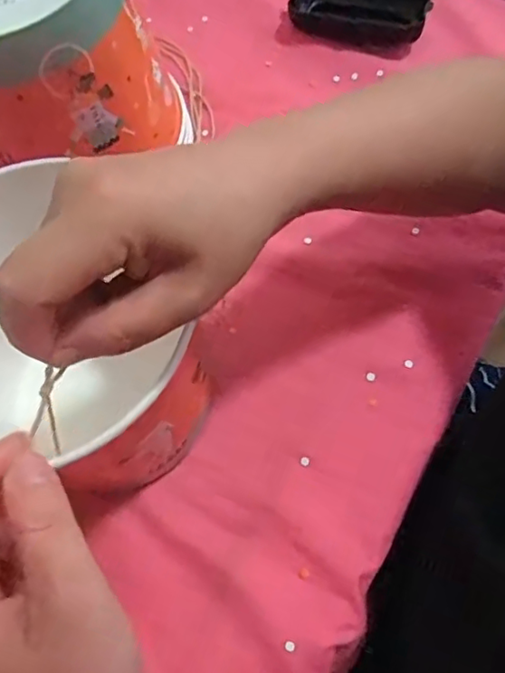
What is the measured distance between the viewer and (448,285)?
0.41m

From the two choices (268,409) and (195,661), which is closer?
(195,661)

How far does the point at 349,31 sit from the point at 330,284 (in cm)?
23.5

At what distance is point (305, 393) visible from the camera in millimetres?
385

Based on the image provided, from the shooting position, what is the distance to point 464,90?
29.3 cm

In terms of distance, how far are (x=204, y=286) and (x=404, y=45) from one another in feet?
1.24

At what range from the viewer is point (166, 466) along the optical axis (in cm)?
36.6

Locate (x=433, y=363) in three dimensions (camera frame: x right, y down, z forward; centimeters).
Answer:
(11.7, 1.9, 38.0)

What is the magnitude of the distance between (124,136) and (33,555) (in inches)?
11.10

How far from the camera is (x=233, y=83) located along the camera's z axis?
48.9cm

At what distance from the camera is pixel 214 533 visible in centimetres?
35.3

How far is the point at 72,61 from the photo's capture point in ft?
1.08

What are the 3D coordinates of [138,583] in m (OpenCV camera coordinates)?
(-0.069, 0.151, 0.344)

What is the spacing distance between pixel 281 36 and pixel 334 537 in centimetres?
40.5

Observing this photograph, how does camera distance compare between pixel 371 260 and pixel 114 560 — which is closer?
pixel 114 560

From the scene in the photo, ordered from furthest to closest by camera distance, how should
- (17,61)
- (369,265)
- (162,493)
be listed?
1. (369,265)
2. (162,493)
3. (17,61)

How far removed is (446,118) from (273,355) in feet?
0.59

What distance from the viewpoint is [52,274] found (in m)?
0.18

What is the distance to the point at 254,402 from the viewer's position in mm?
386

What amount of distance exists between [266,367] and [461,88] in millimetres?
199

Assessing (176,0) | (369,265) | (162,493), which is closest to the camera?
(162,493)

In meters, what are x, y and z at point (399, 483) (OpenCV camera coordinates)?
(0.090, 0.091, 0.354)

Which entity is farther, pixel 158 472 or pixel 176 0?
pixel 176 0
